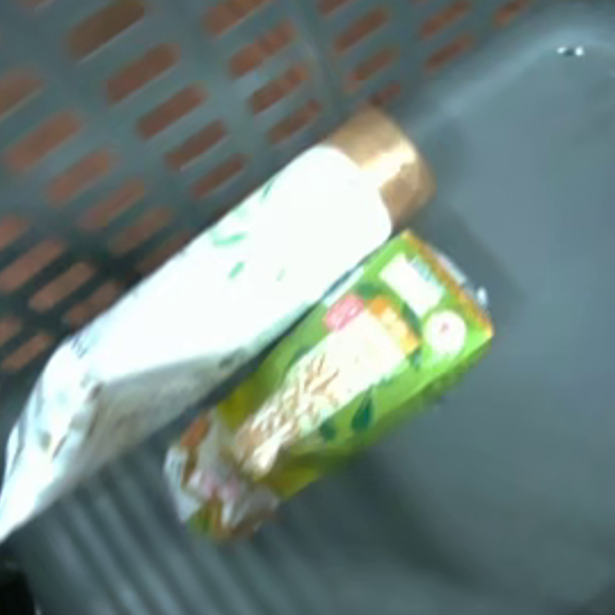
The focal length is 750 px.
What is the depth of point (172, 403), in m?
0.306
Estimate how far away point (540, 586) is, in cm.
30.1
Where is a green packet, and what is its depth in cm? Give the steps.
Pixel: (392, 334)
Endpoints: (184, 516), (460, 277)
Span in the image = √((460 − 184)² + (516 − 277)²) = 365 px
Physical span ≈ 14.0 cm
Depth = focal length × physical span ÷ span in the image = 750 × 14.0 ÷ 365 = 28.8 cm
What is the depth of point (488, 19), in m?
0.307
